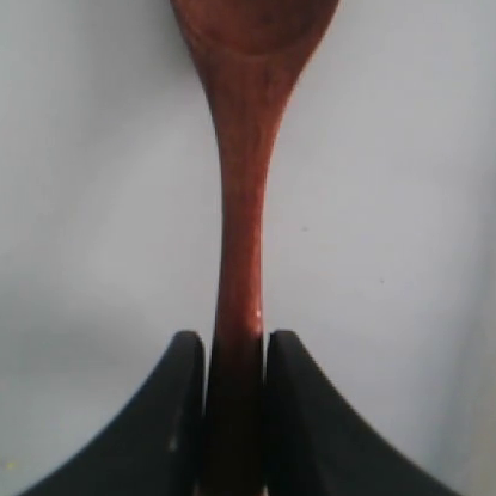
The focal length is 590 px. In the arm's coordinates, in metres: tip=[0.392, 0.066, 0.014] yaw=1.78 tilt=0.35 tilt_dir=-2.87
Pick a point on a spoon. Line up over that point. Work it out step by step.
Spoon: pixel (253, 14)
Going straight down, the gripper lands at: (236, 372)
Offset right in the image ≈ 0.002 m
Offset up in the image ≈ 0.073 m
Image right, in the arm's axes = (cos(yaw), sin(yaw)) = (cos(1.78), sin(1.78)) = (-0.208, 0.978)
Image up, in the arm's axes = (-sin(yaw), cos(yaw)) = (-0.978, -0.208)
Move = offset right · image right + offset up · image up = 0.002 · (-0.208, 0.978) + 0.073 · (-0.978, -0.208) = (-0.072, -0.013) m
Target = tip + move = (0.392, 0.066) + (-0.072, -0.013) = (0.320, 0.053) m
Distance to move = √((-0.072)² + (-0.013)²) = 0.073 m
Lined up already (within 0.02 m)? 0.073 ≥ 0.02, so no
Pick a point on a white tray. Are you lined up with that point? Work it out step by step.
White tray: pixel (41, 201)
Going straight down, the gripper lands at: (236, 372)
Offset right in the image ≈ -0.048 m
Offset up in the image ≈ 0.035 m
Image right, in the arm's axes = (cos(yaw), sin(yaw)) = (cos(1.78), sin(1.78)) = (-0.208, 0.978)
Image up, in the arm's axes = (-sin(yaw), cos(yaw)) = (-0.978, -0.208)
Move = offset right · image right + offset up · image up = -0.048 · (-0.208, 0.978) + 0.035 · (-0.978, -0.208) = (-0.024, -0.054) m
Target = tip + move = (0.392, 0.066) + (-0.024, -0.054) = (0.368, 0.012) m
Distance to move = √((-0.024)² + (-0.054)²) = 0.059 m
Lined up (within 0.02 m)? 0.059 ≥ 0.02, so no
